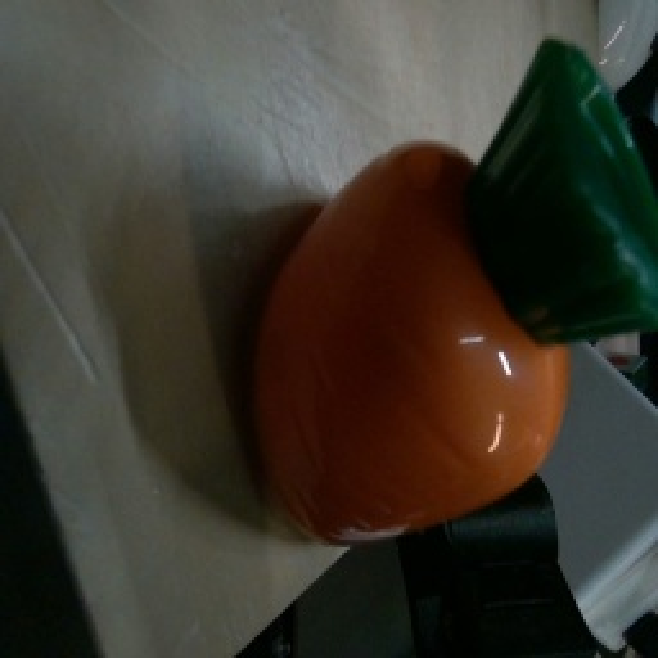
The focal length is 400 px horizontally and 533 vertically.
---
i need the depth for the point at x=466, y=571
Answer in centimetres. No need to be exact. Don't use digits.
Seven centimetres.
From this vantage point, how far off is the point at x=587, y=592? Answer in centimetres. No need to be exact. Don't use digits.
Fourteen centimetres.
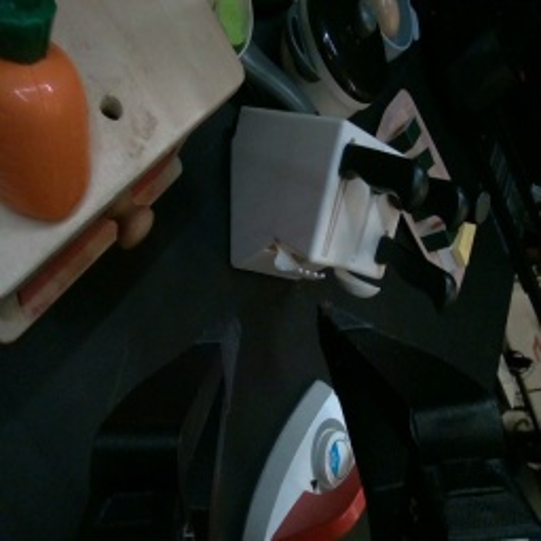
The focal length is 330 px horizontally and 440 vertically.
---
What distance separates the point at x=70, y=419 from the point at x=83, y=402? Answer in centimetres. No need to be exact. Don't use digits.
One centimetre.
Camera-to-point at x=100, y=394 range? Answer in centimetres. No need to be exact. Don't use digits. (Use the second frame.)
Twenty-one centimetres.
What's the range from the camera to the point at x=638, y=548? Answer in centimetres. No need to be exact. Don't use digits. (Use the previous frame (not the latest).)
Thirteen centimetres.
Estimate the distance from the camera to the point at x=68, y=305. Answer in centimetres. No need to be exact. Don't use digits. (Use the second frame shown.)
Twenty centimetres.
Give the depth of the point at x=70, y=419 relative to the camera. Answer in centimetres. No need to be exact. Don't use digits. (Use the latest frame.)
Twenty centimetres.
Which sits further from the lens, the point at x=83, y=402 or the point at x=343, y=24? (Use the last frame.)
The point at x=343, y=24.
